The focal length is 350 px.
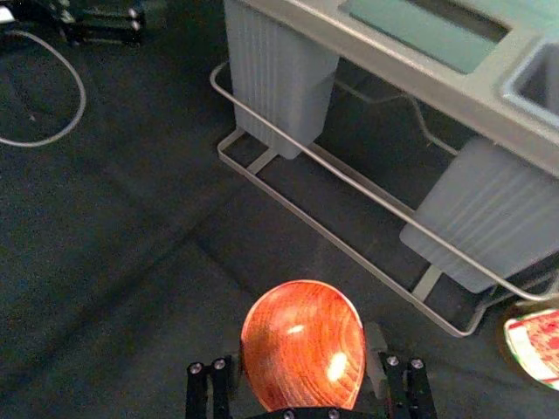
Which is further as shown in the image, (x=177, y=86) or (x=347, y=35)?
(x=177, y=86)

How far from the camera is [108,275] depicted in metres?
0.251

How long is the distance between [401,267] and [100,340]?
0.730 feet

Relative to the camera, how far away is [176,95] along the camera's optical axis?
33.9cm

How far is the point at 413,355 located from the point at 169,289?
0.178 meters

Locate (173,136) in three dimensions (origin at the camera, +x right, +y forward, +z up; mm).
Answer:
(-97, 315, 68)

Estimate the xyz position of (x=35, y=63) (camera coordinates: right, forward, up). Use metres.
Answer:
(-0.249, 0.348, 0.150)

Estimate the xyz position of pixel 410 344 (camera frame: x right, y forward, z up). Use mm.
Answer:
(92, 238, -93)

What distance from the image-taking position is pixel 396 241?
276 millimetres

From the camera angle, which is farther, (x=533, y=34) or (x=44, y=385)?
(x=44, y=385)

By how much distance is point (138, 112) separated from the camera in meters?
0.326

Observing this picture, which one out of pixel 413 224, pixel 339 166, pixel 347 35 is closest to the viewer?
pixel 347 35

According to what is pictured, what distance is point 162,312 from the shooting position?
0.789 ft

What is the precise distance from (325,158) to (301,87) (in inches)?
4.53

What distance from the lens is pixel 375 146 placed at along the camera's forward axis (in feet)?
1.064

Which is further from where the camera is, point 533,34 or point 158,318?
point 158,318

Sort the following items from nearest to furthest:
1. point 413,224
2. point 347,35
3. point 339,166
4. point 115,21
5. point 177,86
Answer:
point 347,35, point 413,224, point 115,21, point 339,166, point 177,86

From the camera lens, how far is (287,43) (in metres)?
0.177

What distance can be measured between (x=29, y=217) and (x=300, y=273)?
0.715 feet

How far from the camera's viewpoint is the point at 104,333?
0.232 meters

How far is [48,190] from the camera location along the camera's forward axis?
11.09 inches

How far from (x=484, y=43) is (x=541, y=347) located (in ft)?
0.576

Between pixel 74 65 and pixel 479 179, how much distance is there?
384mm
